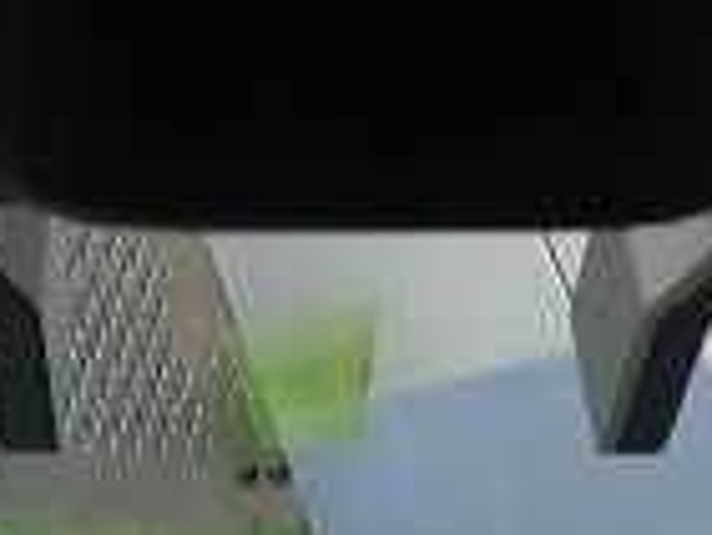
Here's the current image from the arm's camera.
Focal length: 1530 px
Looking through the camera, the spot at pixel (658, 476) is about 1.151 meters away.
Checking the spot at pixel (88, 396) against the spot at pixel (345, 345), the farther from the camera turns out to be the spot at pixel (345, 345).
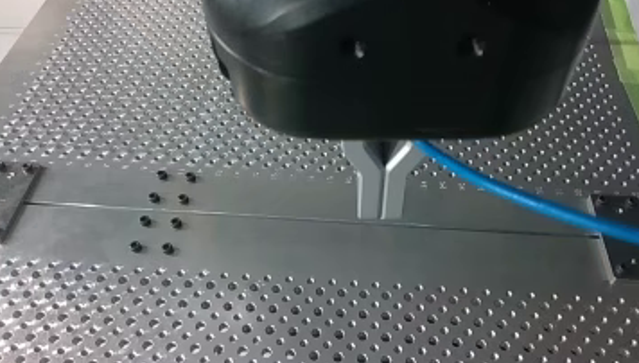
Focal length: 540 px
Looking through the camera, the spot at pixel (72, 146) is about 0.613 meters away.
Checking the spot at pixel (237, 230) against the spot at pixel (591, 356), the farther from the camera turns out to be the spot at pixel (237, 230).
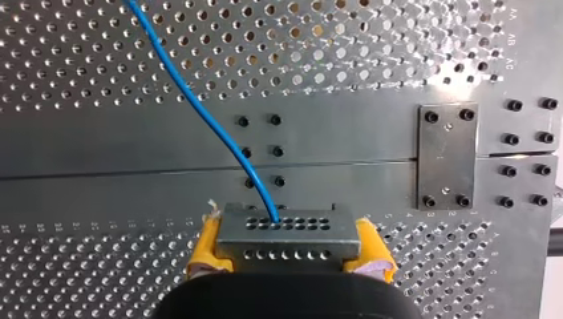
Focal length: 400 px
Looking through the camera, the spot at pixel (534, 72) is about 0.344 meters away.
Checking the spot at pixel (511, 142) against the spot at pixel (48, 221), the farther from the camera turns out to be the spot at pixel (48, 221).
